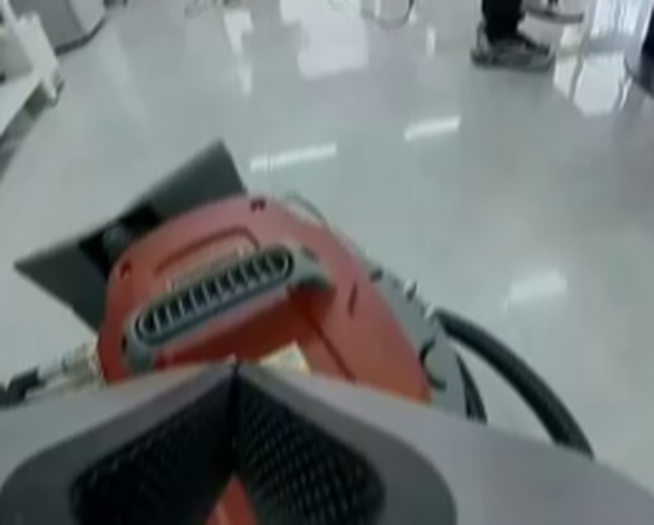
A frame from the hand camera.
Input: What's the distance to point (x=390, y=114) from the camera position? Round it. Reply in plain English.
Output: The estimated depth of point (x=390, y=114) from the camera is 106 cm.
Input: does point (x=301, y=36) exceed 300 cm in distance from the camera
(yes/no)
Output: No.
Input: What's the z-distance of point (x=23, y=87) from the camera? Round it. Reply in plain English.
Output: From where the picture was taken, point (x=23, y=87) is about 117 cm away.
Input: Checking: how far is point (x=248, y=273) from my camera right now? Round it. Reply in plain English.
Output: Seen from the camera, point (x=248, y=273) lies at a depth of 23 cm.
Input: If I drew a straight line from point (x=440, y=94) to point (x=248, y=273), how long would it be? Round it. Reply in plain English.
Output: As the crow flies, point (x=440, y=94) to point (x=248, y=273) is 108 cm.
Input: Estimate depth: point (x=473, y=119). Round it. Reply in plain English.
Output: The image puts point (x=473, y=119) at a depth of 101 cm.
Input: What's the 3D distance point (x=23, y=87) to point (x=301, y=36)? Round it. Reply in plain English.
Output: The vector from point (x=23, y=87) to point (x=301, y=36) has a length of 125 cm.
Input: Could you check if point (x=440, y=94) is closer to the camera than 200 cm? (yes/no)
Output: Yes.
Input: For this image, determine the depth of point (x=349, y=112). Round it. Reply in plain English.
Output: Point (x=349, y=112) has a depth from the camera of 108 cm.
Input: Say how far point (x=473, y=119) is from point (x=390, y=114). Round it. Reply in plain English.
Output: Measured in 3D, the distance from point (x=473, y=119) to point (x=390, y=114) is 23 cm.
